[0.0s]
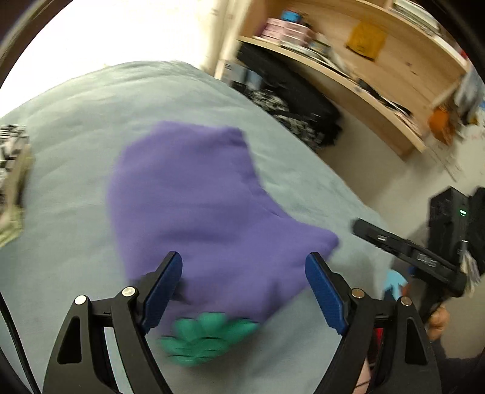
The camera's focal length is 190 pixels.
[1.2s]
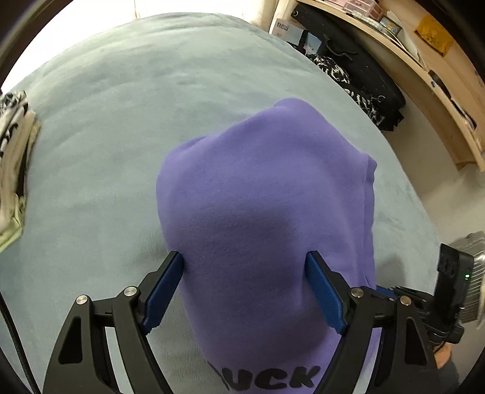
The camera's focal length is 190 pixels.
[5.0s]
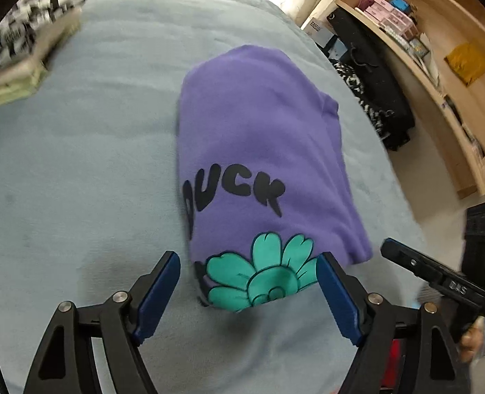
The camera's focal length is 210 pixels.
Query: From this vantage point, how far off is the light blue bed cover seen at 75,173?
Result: The camera is separated from the light blue bed cover seen at 75,173 by 16.8 cm.
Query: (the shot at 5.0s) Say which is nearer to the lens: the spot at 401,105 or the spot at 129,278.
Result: Depth-wise, of the spot at 401,105 and the spot at 129,278, the nearer is the spot at 129,278.
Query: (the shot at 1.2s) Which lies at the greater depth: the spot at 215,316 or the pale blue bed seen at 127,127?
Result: Out of the spot at 215,316 and the pale blue bed seen at 127,127, the one further from the camera is the pale blue bed seen at 127,127.
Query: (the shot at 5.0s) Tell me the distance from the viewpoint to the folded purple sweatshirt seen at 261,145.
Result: Relative to the camera, the folded purple sweatshirt seen at 261,145 sits at a depth of 17.7 cm.
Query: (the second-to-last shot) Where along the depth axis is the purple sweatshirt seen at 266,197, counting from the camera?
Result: Seen from the camera, the purple sweatshirt seen at 266,197 lies at a depth of 11.9 cm.
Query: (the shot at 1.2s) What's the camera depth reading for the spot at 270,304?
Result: The camera is separated from the spot at 270,304 by 11.0 cm.
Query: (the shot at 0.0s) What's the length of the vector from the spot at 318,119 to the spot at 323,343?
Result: Measured point to point, the spot at 318,119 and the spot at 323,343 are 100.3 cm apart.
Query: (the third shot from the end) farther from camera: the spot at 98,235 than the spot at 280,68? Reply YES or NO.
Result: NO
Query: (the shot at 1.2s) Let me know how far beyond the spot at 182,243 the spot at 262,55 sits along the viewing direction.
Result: The spot at 262,55 is farther from the camera than the spot at 182,243 by 27.7 cm.
